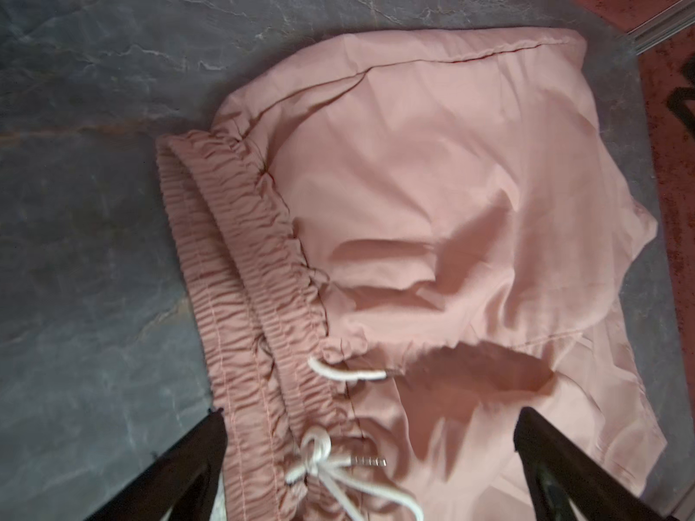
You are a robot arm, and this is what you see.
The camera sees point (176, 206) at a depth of 18 cm.
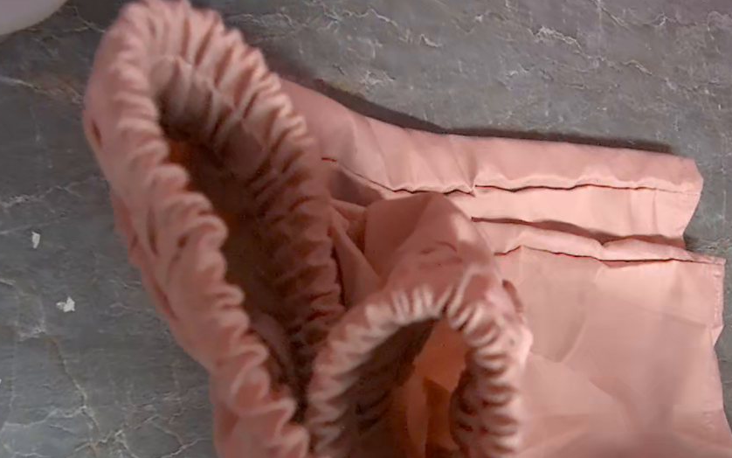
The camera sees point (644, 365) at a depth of 39 cm.
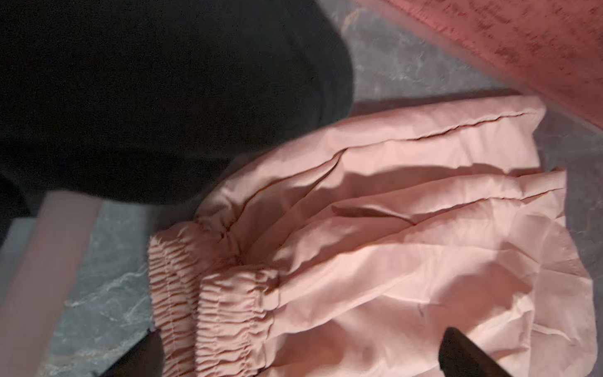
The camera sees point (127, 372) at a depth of 8 cm.
